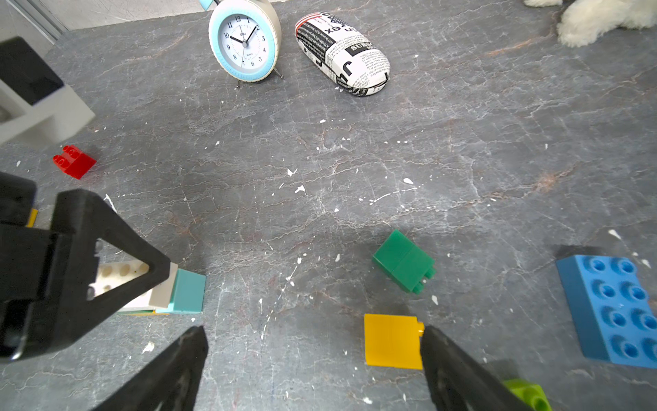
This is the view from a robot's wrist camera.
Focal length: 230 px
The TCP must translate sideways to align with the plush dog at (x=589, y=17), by 0.290 meters right.
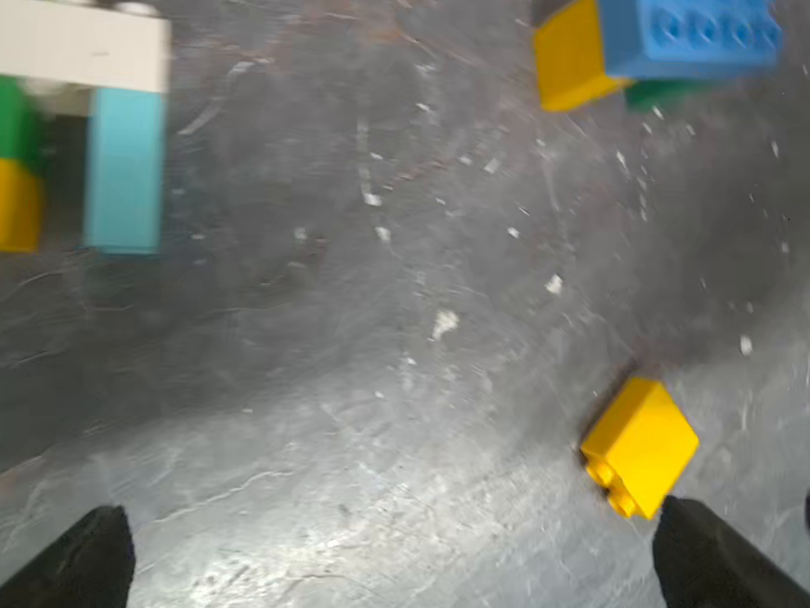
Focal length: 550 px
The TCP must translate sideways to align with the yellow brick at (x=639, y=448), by 0.095 meters right.
